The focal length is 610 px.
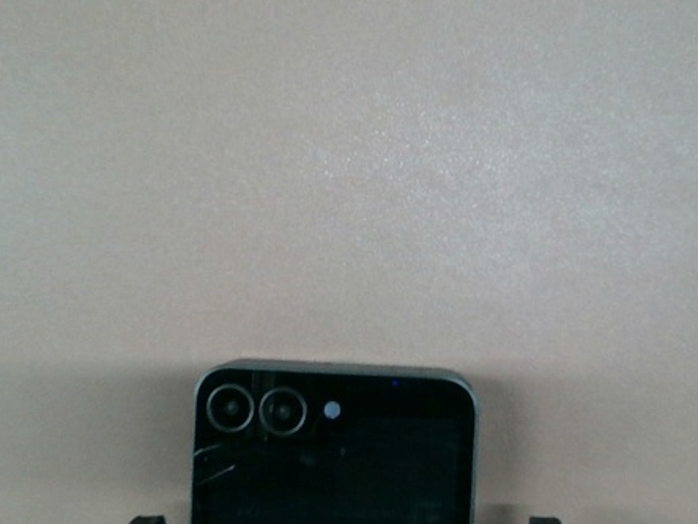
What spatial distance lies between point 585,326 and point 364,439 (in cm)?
6.4

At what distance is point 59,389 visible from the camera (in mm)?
166

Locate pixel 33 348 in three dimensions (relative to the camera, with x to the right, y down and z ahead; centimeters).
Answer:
(-8.5, 2.4, 16.8)

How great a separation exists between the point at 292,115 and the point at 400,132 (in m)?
0.029

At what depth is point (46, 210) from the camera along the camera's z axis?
169 mm

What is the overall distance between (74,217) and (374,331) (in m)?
0.086

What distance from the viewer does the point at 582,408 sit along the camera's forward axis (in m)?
0.154

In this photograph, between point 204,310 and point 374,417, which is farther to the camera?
point 204,310

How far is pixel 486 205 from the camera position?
0.159 meters

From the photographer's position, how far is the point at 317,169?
0.163 meters

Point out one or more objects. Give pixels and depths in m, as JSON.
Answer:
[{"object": "small squarish black phone", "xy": [333, 521], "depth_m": 0.141}]

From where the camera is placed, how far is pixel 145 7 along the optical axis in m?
0.170

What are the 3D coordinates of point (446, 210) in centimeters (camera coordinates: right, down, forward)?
(2.6, -1.3, 16.0)

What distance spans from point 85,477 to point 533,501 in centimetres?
12.0

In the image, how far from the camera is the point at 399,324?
0.159 meters

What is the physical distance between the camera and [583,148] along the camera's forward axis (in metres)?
0.157

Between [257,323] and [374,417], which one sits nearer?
[374,417]
